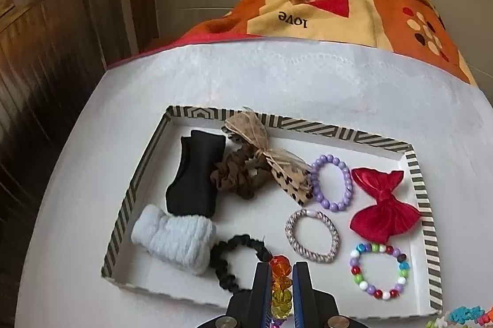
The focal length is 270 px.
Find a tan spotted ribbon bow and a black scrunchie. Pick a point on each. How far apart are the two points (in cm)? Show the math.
Tan spotted ribbon bow: pixel (291, 172), depth ~ 29.3 cm
Black scrunchie: pixel (227, 281), depth ~ 23.9 cm
Gap in the image plane ~ 12.1 cm
Depth gap = 29.3 - 23.9 = 5.4 cm
Distance = sqrt(gap in the image plane**2 + depth gap**2) = sqrt(12.1**2 + 5.4**2) = 13.3 cm
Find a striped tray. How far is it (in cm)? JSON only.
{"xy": [129, 267], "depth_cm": 23.6}
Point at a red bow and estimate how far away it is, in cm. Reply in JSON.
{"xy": [389, 218], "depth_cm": 28.5}
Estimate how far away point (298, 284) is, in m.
0.107
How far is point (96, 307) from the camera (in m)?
0.211
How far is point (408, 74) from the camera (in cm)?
40.6
